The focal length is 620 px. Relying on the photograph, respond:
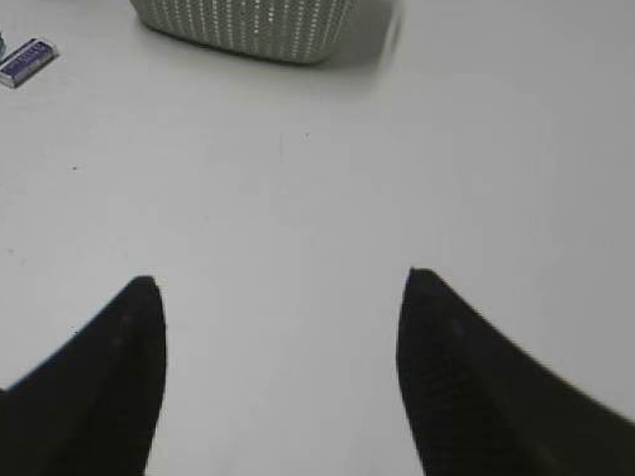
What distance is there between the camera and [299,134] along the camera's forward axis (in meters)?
0.45

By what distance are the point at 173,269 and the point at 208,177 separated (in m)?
0.07

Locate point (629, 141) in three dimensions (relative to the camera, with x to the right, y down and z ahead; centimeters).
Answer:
(24.0, -7.5, 48.9)

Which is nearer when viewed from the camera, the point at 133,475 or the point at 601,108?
the point at 133,475

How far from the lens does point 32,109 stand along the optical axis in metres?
0.44

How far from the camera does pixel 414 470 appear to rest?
13.08 inches

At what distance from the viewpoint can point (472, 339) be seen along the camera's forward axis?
95 mm

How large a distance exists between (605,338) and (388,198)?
0.512 feet

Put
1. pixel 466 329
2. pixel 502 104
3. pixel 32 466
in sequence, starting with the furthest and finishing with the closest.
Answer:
pixel 502 104 > pixel 466 329 > pixel 32 466

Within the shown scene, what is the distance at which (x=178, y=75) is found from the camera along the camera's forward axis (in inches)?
18.74

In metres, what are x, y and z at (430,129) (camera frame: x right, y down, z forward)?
(0.086, -0.083, 0.473)

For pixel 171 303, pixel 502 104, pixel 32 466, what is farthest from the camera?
pixel 502 104

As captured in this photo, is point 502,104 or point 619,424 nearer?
point 619,424

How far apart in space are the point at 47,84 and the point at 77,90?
24 mm

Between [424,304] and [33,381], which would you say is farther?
[424,304]

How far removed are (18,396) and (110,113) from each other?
0.40 m

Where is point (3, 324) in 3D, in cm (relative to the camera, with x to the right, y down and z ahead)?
(-17.7, 4.9, 34.9)

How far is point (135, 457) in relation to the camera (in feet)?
0.33

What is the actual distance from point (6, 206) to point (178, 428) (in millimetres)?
184

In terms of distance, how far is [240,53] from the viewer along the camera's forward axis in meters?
0.50

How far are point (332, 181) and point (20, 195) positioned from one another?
20.6cm

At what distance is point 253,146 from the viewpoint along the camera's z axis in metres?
0.44

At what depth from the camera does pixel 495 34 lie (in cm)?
54.9
